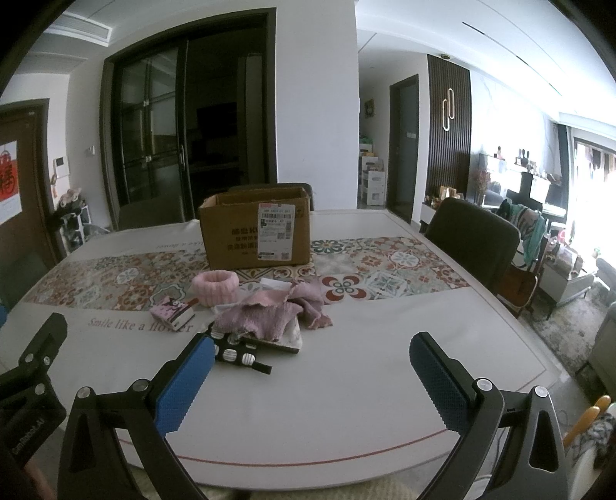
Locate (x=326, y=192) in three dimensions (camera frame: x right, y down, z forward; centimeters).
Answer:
(10.9, -53.8, 170.8)

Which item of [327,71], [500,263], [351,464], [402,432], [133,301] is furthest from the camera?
[327,71]

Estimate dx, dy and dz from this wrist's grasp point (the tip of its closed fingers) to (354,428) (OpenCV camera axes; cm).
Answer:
(4.6, 14.2, 8.3)

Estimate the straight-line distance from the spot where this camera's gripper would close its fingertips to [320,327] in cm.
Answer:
24.0

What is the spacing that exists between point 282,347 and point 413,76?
3427 millimetres

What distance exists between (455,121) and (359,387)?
3.131 m

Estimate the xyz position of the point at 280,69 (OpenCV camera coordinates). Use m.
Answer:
(-0.216, -1.356, 1.225)

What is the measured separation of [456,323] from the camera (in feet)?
1.145

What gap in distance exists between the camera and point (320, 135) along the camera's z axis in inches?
59.12

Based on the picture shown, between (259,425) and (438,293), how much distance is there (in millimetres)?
398

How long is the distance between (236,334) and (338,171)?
1.590 m

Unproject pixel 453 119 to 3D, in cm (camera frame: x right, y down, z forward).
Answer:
(171.5, -176.3, 208.1)

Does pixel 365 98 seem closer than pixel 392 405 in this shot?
No

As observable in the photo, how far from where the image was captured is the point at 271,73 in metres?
1.235

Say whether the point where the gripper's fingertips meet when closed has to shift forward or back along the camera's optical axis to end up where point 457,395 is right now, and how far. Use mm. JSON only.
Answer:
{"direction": "back", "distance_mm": 69}

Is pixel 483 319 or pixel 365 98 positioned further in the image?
pixel 365 98

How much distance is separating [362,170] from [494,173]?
6.991 feet

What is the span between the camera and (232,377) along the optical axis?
0.899ft

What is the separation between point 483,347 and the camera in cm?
29.3

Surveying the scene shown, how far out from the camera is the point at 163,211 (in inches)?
34.96

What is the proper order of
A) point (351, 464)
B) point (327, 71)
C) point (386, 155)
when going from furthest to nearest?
point (386, 155) > point (327, 71) > point (351, 464)

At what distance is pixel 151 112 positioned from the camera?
1304mm

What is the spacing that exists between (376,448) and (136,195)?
90.67 inches

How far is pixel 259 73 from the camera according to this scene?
1.345m

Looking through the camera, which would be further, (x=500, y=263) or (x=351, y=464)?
(x=500, y=263)

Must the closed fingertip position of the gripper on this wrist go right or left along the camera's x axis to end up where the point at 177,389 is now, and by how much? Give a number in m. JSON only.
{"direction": "left", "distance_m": 0.050}

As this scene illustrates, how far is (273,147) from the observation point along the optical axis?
150.5cm
